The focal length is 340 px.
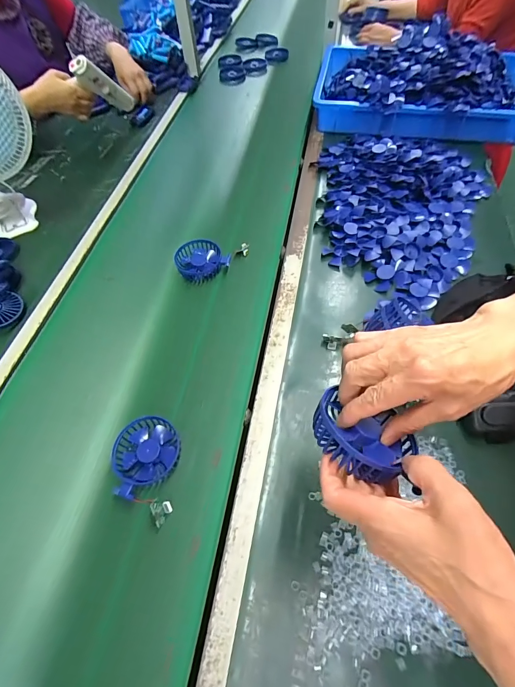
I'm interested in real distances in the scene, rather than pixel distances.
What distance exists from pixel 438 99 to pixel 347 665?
104.5cm

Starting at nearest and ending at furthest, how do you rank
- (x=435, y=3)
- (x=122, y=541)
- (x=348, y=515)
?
1. (x=348, y=515)
2. (x=122, y=541)
3. (x=435, y=3)

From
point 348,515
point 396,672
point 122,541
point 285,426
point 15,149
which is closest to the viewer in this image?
point 348,515

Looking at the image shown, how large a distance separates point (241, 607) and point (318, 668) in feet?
0.303

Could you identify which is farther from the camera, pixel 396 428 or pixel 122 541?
pixel 122 541

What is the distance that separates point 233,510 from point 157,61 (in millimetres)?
1265

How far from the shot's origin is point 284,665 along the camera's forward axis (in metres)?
0.343

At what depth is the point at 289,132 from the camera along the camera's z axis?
1378mm

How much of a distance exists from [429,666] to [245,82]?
143.6 centimetres

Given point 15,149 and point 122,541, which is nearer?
point 15,149

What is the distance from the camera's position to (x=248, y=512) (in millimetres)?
420

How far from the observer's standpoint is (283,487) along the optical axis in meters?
0.434

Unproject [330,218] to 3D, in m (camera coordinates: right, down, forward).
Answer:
(0.147, -0.251, 0.681)

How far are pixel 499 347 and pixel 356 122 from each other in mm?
818

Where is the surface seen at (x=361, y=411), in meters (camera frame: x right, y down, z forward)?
(0.083, 0.054, 0.269)

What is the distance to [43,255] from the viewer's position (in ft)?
2.341

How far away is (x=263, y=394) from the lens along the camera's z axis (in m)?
0.507

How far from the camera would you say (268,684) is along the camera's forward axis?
13.18 inches

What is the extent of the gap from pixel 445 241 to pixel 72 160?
931 millimetres

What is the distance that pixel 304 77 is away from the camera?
1.219m

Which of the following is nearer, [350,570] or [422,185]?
[350,570]

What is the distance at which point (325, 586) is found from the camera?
373mm

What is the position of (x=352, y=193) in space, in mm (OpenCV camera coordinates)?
(199, -317, 713)
